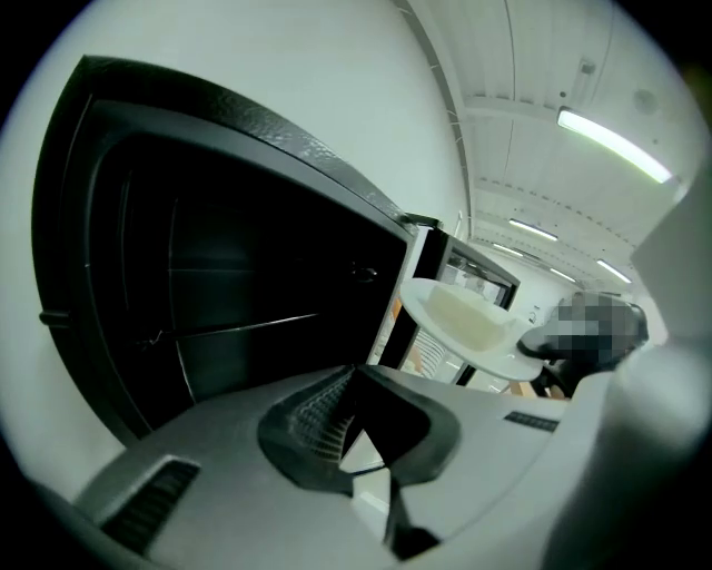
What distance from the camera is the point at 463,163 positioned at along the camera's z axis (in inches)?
79.95

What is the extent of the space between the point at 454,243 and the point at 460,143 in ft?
8.655

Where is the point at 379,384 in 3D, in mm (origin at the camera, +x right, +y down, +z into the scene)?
(12, 52, 79)

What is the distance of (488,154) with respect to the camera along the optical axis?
1705 mm

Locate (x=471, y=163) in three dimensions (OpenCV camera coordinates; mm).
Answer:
(1796, -1899, 1975)

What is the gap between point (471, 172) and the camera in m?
2.147

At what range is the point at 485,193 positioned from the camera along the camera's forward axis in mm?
2570

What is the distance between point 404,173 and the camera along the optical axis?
1008 mm

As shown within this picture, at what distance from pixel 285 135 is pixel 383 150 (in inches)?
39.17

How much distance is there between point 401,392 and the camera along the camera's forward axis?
0.230 ft

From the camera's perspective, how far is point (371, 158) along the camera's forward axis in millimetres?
747

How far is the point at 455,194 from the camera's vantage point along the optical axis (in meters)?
2.155

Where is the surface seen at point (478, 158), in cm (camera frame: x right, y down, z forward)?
(192.3, -197.5, 190.8)

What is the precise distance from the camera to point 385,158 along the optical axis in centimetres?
82.3
